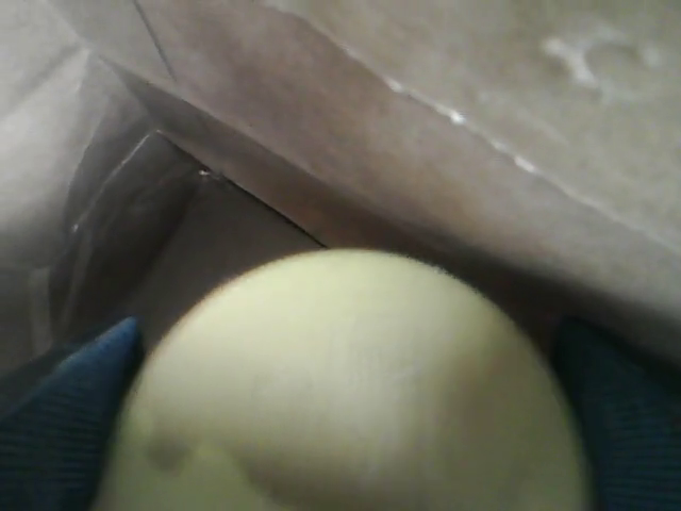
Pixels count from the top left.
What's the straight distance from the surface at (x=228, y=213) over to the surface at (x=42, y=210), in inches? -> Somewhere around 4.2 inches.
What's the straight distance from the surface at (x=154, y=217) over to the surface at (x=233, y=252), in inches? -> Somewhere around 1.7 inches.
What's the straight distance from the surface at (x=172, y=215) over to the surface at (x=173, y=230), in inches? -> Somewhere around 0.4 inches.
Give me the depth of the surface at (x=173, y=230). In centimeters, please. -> I'd estimate 27.0 centimeters.
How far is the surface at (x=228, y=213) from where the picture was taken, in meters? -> Around 0.273 meters.
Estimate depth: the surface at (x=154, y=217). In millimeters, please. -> About 249 millimeters.
